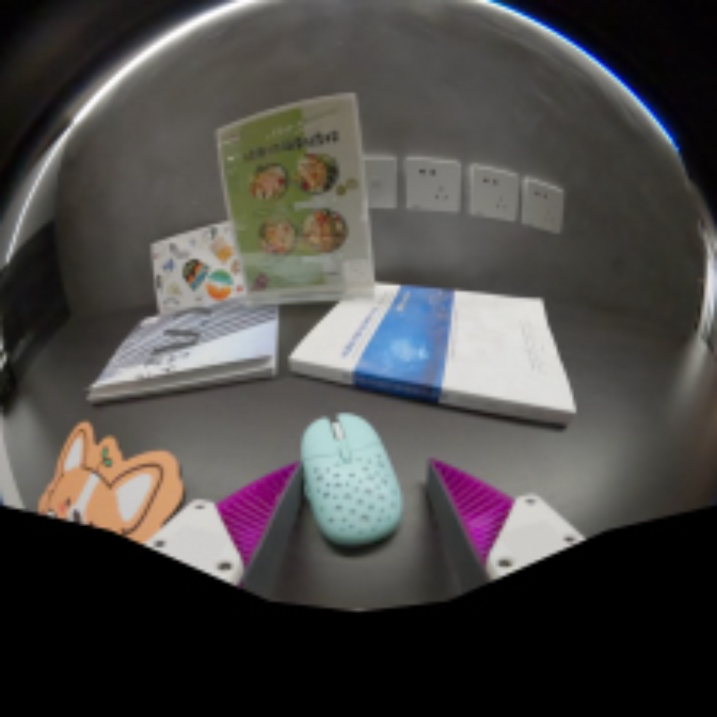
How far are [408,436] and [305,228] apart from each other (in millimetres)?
301

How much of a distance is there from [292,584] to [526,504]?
0.14 meters

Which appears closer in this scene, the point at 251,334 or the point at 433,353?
the point at 433,353

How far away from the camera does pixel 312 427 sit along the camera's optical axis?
0.19 m

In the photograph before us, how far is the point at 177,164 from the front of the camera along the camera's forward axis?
0.35m

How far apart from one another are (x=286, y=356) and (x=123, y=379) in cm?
23.5

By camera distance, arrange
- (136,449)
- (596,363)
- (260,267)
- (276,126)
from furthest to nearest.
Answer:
(260,267) → (596,363) → (276,126) → (136,449)

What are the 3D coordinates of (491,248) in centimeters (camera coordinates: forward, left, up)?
(41.0, -22.4, 18.5)

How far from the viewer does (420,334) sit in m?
0.31

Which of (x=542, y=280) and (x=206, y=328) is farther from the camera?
(x=542, y=280)

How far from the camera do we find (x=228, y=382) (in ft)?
0.94

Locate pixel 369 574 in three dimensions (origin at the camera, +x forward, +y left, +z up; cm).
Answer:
(13.3, -0.7, -13.3)

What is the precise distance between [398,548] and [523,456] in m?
0.13

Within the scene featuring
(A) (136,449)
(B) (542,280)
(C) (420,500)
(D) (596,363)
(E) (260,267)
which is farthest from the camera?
(B) (542,280)

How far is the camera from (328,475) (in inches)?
5.99

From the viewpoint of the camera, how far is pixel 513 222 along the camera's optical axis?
377 millimetres

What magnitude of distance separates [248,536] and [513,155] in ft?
1.79

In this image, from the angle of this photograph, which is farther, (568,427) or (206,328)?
(206,328)

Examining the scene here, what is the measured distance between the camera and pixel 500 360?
0.27m

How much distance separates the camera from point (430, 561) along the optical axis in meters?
0.14

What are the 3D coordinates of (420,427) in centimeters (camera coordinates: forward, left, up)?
(23.4, -5.4, -6.0)

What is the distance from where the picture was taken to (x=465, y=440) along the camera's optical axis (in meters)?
0.22

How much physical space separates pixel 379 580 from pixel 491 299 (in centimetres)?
38.0
